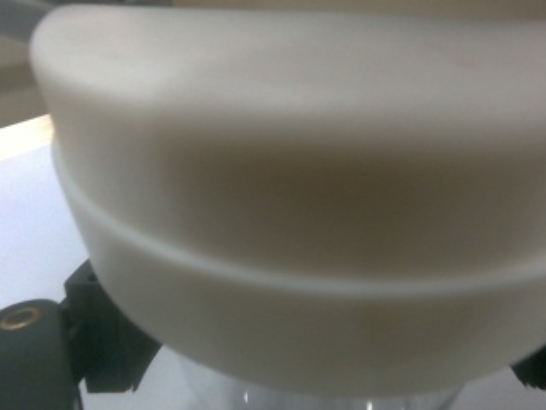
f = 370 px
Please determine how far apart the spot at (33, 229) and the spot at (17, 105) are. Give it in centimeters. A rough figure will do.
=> Close to 128 centimeters.
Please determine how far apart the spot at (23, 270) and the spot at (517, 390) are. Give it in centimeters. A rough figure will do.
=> Close to 20 centimeters.
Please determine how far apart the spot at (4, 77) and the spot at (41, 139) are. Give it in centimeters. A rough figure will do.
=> Close to 111 centimeters.
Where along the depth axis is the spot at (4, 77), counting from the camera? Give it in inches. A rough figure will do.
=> It's about 45 inches away.
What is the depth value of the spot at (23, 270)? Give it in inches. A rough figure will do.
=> Approximately 6 inches.
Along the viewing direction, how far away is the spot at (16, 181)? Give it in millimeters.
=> Roughly 216 millimeters from the viewpoint.
